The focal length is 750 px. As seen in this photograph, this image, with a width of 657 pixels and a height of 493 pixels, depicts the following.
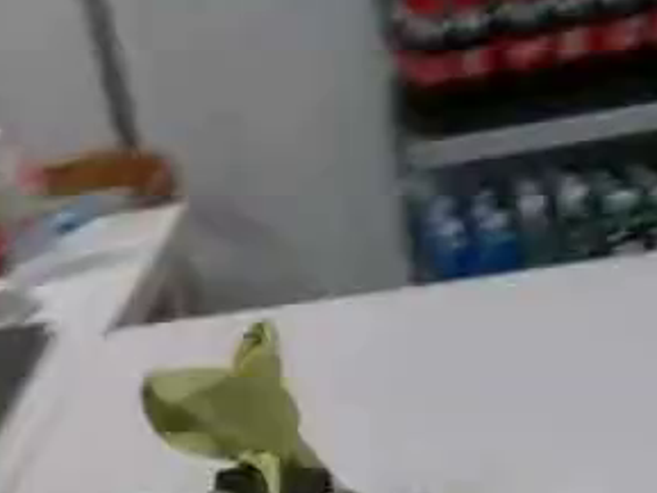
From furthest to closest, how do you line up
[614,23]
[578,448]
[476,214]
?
[476,214]
[614,23]
[578,448]

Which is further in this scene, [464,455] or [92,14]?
[92,14]

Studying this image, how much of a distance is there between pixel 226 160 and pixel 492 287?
54.69 inches

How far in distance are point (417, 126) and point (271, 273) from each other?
2.508 feet

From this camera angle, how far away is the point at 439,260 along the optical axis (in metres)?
1.410

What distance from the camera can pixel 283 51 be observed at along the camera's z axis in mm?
1826

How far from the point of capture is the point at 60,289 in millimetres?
785

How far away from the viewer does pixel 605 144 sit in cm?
154.0

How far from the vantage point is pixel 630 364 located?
0.484 m

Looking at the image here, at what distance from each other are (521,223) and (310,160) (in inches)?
27.07

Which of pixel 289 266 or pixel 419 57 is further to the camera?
pixel 289 266

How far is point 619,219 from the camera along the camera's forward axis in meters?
1.376

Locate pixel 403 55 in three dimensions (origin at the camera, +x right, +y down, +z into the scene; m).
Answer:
(0.123, -0.327, 1.346)

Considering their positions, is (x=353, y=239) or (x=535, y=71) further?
(x=353, y=239)

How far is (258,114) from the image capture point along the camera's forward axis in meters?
1.880

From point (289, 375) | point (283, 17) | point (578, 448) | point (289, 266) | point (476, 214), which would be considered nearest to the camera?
point (578, 448)

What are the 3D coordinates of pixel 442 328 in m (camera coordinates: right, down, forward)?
(0.081, 0.061, 0.565)

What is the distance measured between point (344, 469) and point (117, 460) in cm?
15.1

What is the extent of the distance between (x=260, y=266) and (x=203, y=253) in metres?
0.158

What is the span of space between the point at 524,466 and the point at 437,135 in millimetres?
985

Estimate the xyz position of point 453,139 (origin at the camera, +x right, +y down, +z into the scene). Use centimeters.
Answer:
(20.4, -17.7, 131.5)

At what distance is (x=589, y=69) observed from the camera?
52.04 inches

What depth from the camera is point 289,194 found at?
1.946 meters
